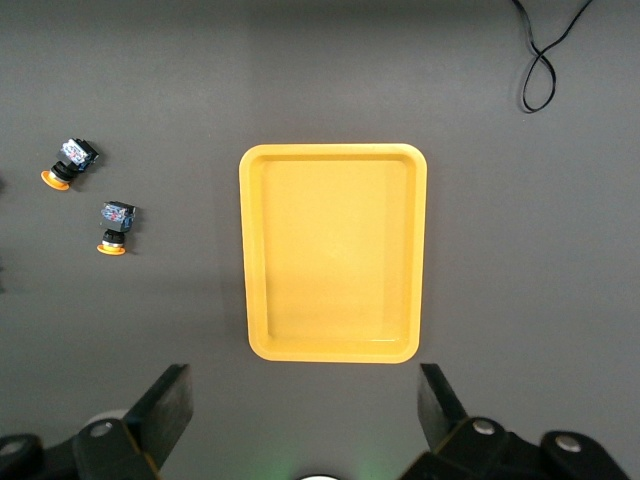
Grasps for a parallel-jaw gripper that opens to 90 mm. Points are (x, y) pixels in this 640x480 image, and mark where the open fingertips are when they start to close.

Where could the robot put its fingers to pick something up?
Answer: [[99, 235], [135, 243]]

